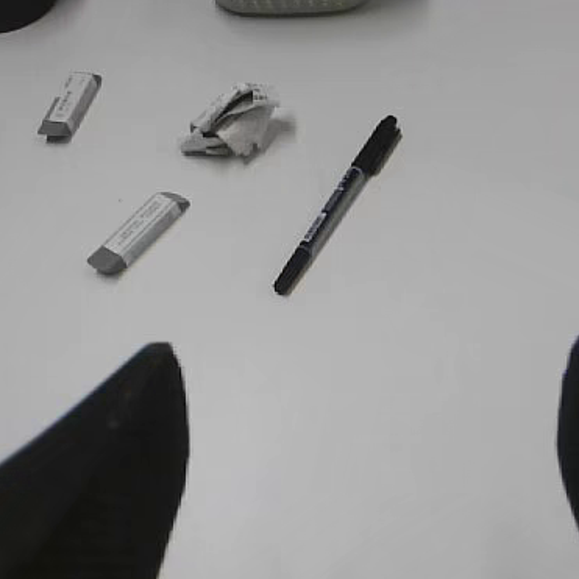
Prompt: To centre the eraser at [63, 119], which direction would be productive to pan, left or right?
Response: left

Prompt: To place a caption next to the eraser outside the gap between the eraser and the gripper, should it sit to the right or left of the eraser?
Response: left

